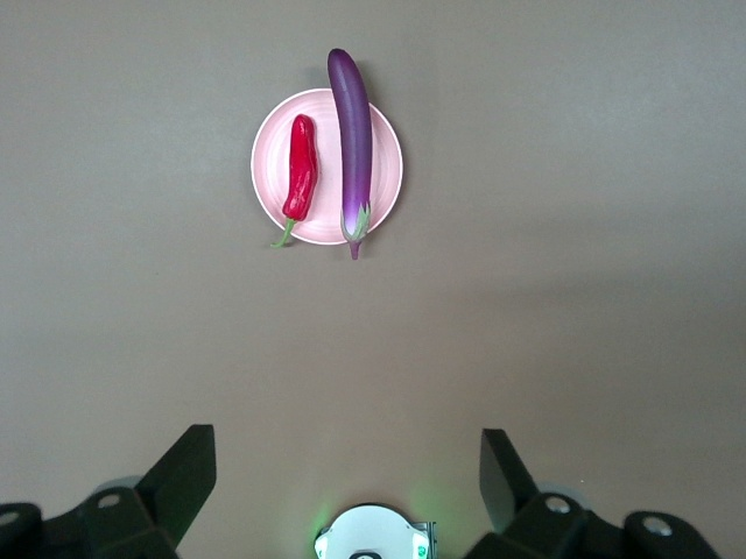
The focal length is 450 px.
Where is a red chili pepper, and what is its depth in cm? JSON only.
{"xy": [304, 165], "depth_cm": 57.0}
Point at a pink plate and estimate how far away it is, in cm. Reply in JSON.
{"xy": [271, 174], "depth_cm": 60.8}
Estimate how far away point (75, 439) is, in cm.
72.7
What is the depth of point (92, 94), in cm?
59.8
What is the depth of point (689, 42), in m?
0.56
